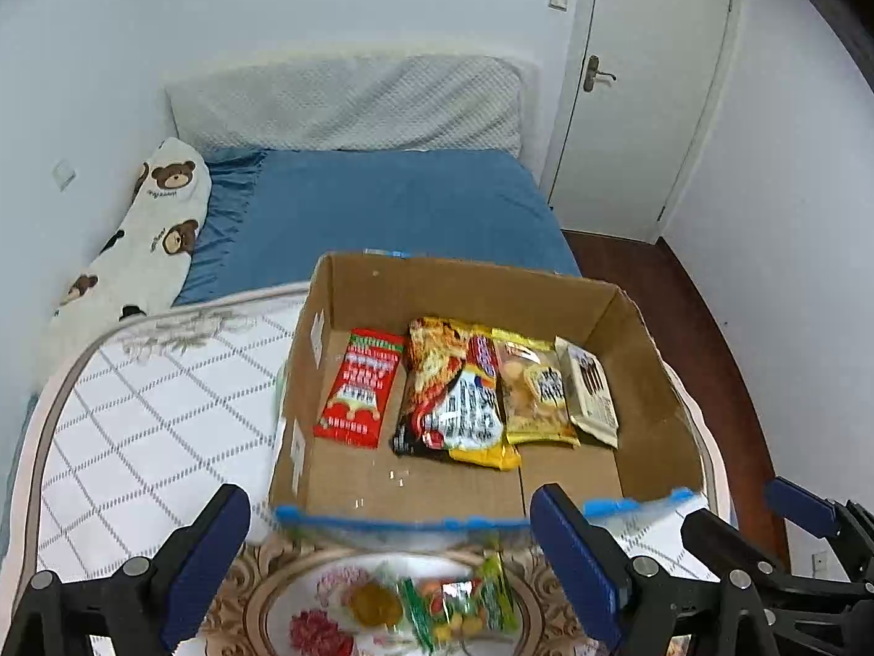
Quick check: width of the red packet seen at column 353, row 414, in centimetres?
5.5 centimetres
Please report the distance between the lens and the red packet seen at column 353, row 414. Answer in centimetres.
35.0 centimetres
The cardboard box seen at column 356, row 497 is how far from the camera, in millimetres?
314 millimetres
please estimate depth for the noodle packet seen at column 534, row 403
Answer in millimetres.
348 millimetres
